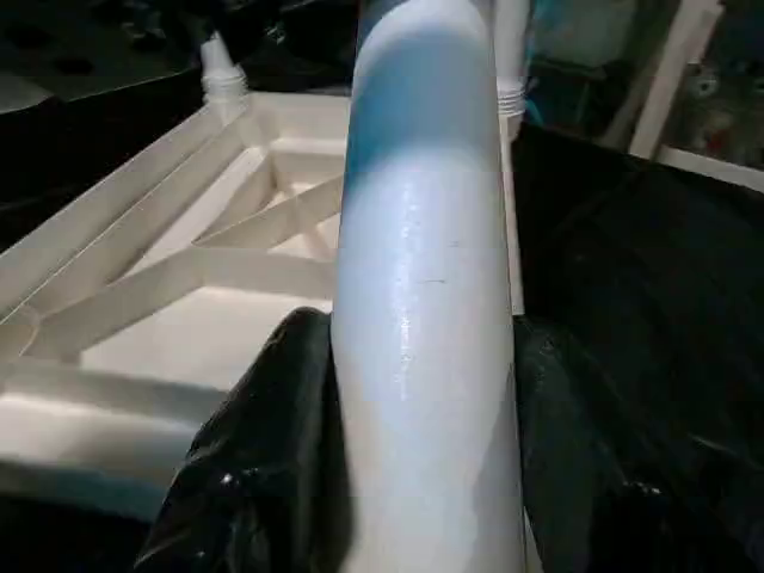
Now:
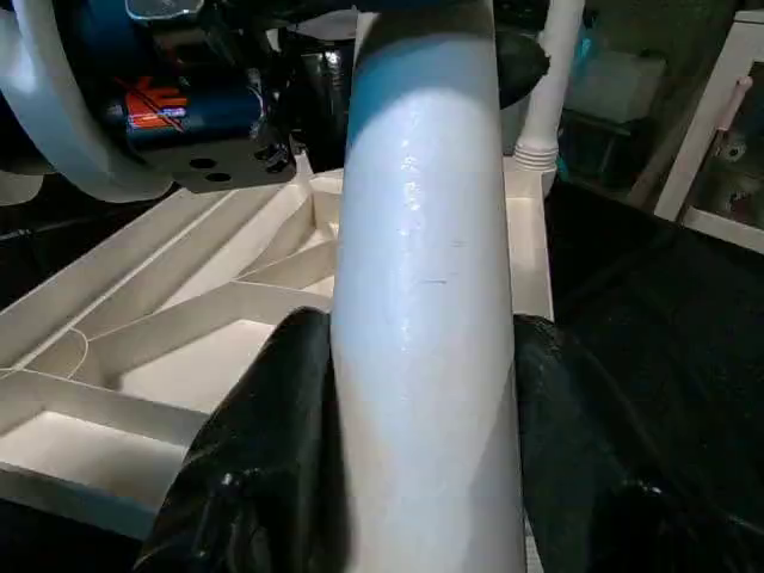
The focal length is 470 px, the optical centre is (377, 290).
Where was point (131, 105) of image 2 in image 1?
moved
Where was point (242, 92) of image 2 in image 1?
moved
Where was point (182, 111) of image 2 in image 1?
moved
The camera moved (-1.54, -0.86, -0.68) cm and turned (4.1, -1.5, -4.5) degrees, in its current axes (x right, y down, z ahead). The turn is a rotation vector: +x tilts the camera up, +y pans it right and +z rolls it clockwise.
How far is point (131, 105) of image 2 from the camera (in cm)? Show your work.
In image 1: it moved, so can't triangulate
Depth by eye ~ 12.1 cm
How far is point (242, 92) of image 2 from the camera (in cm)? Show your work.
In image 1: it moved, so can't triangulate
Depth by eye ~ 12.2 cm
